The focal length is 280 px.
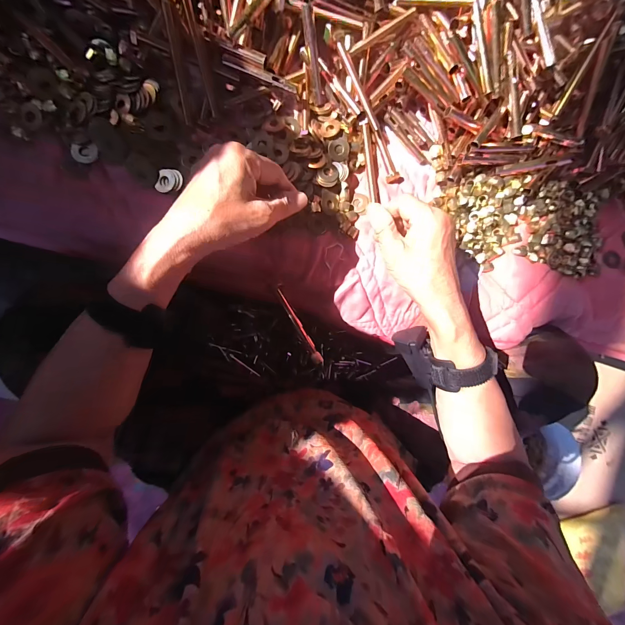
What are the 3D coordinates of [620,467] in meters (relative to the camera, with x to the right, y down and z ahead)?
(1.130, 0.570, 1.042)

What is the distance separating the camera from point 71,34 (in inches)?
10.96

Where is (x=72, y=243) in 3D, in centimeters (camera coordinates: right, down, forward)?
(-26.1, -7.5, 31.0)

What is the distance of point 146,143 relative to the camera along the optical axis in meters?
0.30

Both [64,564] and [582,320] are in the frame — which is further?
[582,320]

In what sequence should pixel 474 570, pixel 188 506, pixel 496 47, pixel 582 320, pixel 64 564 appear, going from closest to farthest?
1. pixel 64 564
2. pixel 474 570
3. pixel 188 506
4. pixel 496 47
5. pixel 582 320

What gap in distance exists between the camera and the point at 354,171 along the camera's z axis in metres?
0.36

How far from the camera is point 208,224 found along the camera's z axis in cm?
21.0

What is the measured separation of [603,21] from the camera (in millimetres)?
320

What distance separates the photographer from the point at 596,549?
1.04 m

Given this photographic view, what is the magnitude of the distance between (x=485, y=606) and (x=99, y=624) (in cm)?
22.4

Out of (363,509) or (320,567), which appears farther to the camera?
(363,509)

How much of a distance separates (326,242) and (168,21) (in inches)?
10.24

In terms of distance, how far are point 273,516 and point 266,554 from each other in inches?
1.15

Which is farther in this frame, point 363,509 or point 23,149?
point 23,149

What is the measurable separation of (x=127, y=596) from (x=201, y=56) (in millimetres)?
445

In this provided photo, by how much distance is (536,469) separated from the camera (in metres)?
0.85

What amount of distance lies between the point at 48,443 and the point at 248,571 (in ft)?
0.56

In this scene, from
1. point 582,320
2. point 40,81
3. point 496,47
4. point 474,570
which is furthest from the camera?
point 582,320

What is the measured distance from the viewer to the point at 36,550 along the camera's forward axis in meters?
0.16

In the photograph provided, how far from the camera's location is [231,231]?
22.2 cm

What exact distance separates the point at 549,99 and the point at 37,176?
23.50 inches

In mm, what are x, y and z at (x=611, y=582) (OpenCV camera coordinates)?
(1118, 1008, 1061)
